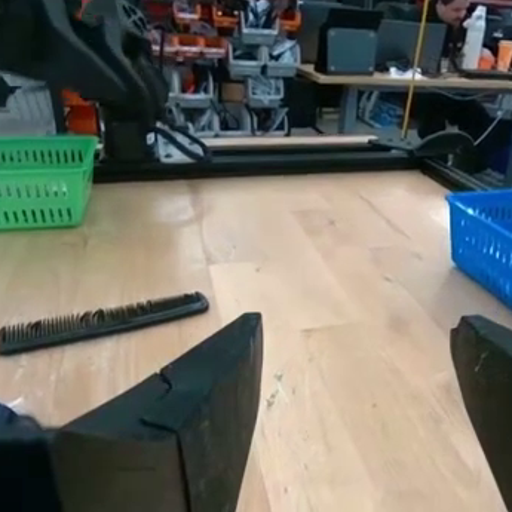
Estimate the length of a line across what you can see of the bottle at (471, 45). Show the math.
Actual size ≈ 29.9 cm
Opposite edges: (470, 69), (475, 9)
Size in pixels = √((475 - 470)² + (69 - 9)²) = 60 px
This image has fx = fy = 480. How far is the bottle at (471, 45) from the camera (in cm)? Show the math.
Distance from the camera = focal length × actual size / size in pixels = 480 × 29.9 / 60 = 239.2 cm
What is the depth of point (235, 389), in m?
0.08
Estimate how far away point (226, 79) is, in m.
2.02
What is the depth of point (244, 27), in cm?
189.1
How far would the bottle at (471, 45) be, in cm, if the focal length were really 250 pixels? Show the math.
Distance from the camera = focal length × actual size / size in pixels = 250 × 29.9 / 60 = 124.6 cm
